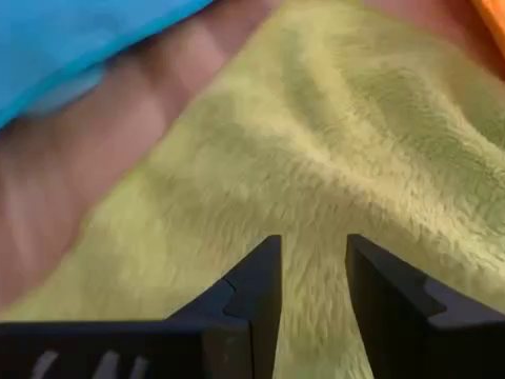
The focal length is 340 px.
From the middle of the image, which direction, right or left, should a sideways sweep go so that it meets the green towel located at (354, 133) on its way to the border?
Right
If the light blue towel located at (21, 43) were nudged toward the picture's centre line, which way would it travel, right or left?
Right
